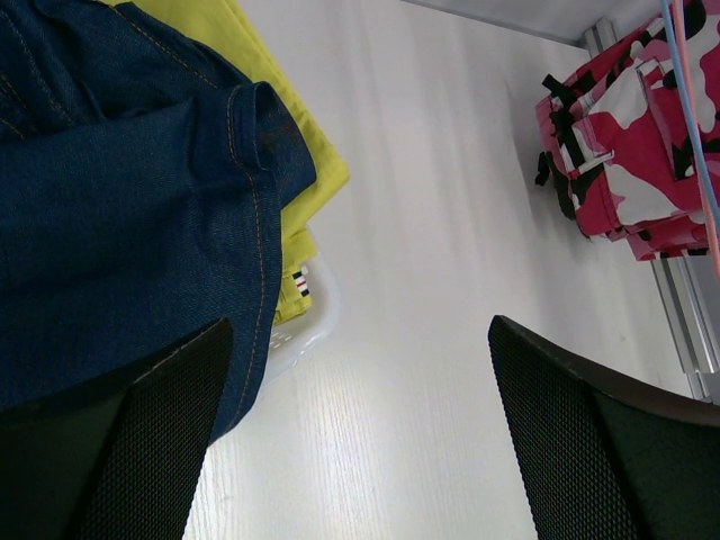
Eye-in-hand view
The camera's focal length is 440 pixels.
### Compared with the white basket seen at (294,338), is the navy cloth seen at (151,165) down or up in the picture?
up

### which way would the navy cloth seen at (151,165) have to go, left or right, to be in the middle of the frame horizontally?
right

### Determine whether the gripper fingers lie to the left or right of the white basket seen at (294,338) in image coordinates.
right

